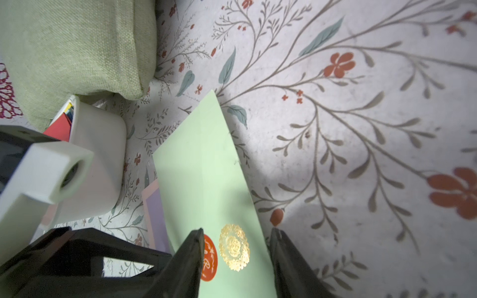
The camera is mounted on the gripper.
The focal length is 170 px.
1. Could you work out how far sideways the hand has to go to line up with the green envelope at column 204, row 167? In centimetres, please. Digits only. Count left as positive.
2.8
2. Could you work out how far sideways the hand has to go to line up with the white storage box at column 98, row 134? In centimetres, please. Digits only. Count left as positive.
18.6
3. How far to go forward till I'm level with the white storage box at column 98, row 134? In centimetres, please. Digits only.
14.1
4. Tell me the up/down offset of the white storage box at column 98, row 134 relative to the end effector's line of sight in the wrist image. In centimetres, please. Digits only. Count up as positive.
0.2
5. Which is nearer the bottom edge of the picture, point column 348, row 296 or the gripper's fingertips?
point column 348, row 296
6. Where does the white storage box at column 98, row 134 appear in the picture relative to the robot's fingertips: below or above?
above
